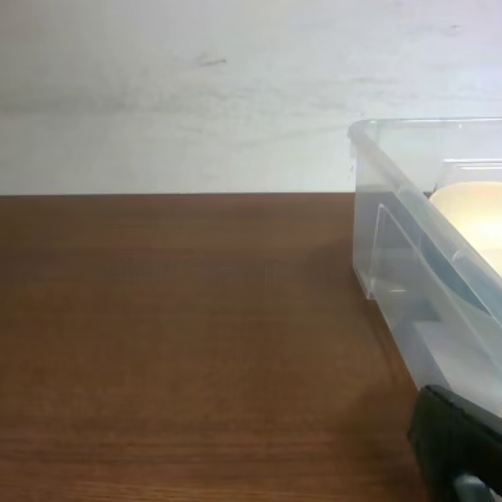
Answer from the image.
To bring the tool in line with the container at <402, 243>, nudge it right.
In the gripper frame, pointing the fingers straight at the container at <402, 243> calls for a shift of 137 millimeters right and 57 millimeters down.
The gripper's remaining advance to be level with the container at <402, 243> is 208 millimeters.
